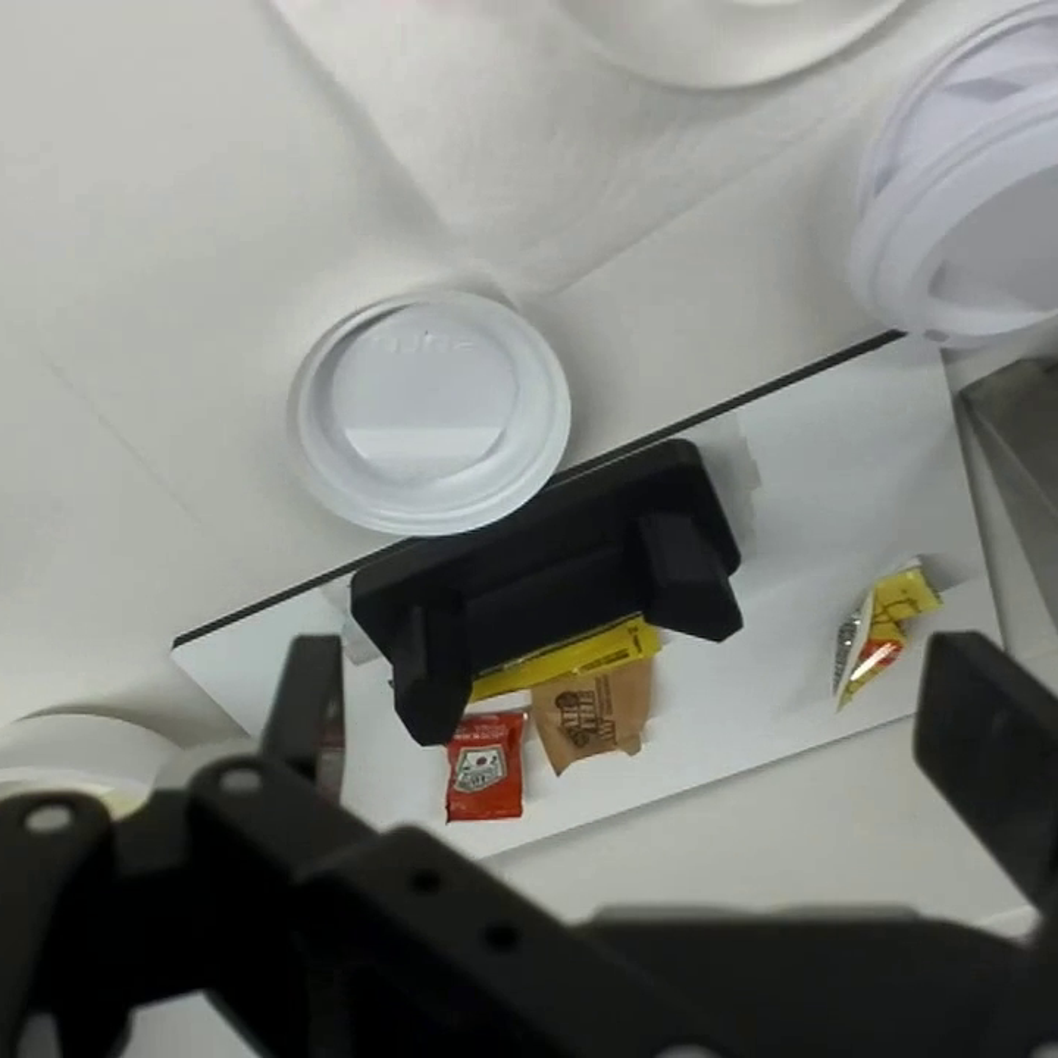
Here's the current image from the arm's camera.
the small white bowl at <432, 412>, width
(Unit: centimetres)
Around 9.3 cm
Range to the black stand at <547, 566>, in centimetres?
Around 38.4 cm
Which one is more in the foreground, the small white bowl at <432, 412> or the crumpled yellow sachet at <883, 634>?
The small white bowl
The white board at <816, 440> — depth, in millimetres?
Around 375 mm
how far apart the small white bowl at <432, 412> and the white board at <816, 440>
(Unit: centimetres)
Around 13.5 cm
